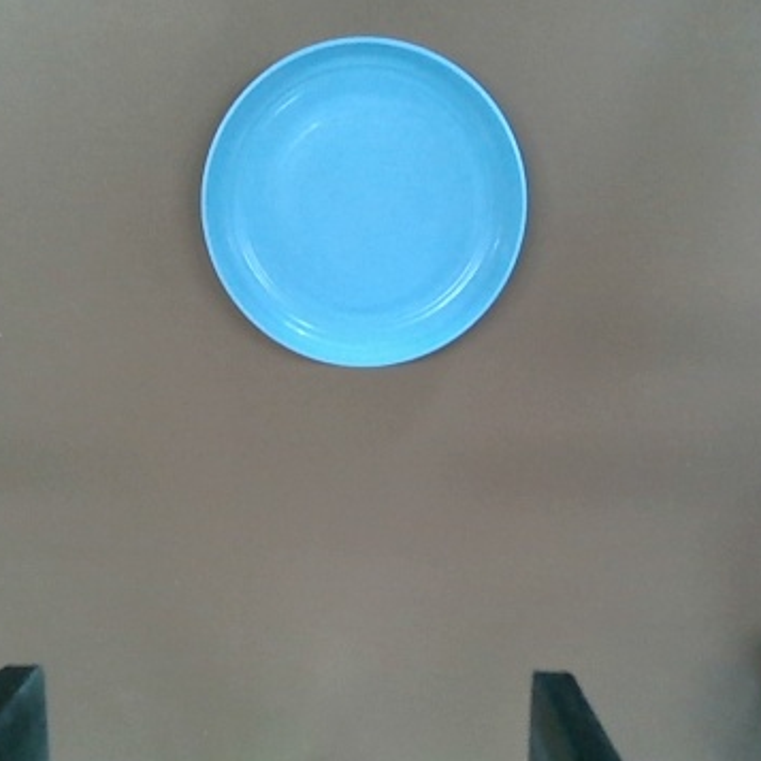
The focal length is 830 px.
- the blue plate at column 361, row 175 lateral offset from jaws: right: 2.1 centimetres
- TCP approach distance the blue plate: 37.4 centimetres
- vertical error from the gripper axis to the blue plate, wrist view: up: 15.3 centimetres
